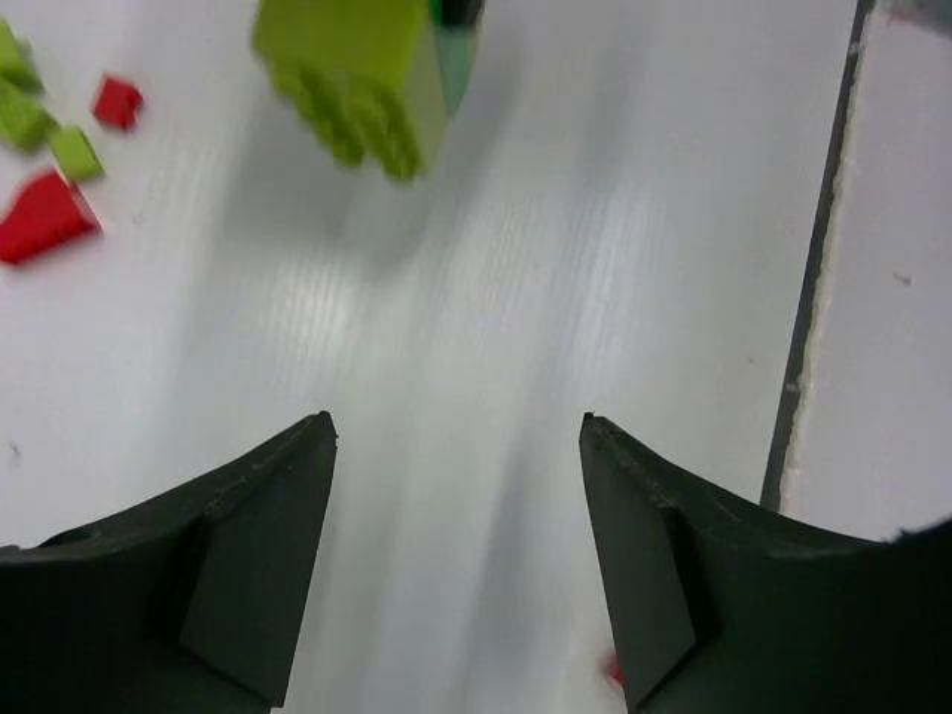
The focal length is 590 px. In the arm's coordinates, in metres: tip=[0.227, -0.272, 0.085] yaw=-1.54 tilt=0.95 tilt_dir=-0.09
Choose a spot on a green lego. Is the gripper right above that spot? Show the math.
Green lego: pixel (31, 82)
Where the gripper would land: (431, 420)
Offset right in the image ≈ -0.138 m
Offset up in the image ≈ 0.119 m
Image right, in the arm's axes = (cos(yaw), sin(yaw)) = (cos(-1.54), sin(-1.54)) = (0.031, -1.000)
Image up, in the arm's axes = (-sin(yaw), cos(yaw)) = (1.000, 0.031)
Move = offset right · image right + offset up · image up = -0.138 · (0.031, -1.000) + 0.119 · (1.000, 0.031) = (0.115, 0.142) m
New position = tip + move = (0.227, -0.272) + (0.115, 0.142) = (0.342, -0.130) m
Distance to move = √(0.115² + 0.142²) = 0.183 m
Lined up (within 0.02 m)? 0.183 ≥ 0.02, so no
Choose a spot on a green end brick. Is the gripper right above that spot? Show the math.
Green end brick: pixel (70, 148)
Where the gripper would land: (431, 420)
Offset right in the image ≈ -0.125 m
Offset up in the image ≈ 0.097 m
Image right, in the arm's axes = (cos(yaw), sin(yaw)) = (cos(-1.54), sin(-1.54)) = (0.031, -1.000)
Image up, in the arm's axes = (-sin(yaw), cos(yaw)) = (1.000, 0.031)
Move = offset right · image right + offset up · image up = -0.125 · (0.031, -1.000) + 0.097 · (1.000, 0.031) = (0.093, 0.128) m
New position = tip + move = (0.227, -0.272) + (0.093, 0.128) = (0.320, -0.144) m
Distance to move = √(0.093² + 0.128²) = 0.158 m
Lined up (within 0.02 m)? 0.158 ≥ 0.02, so no
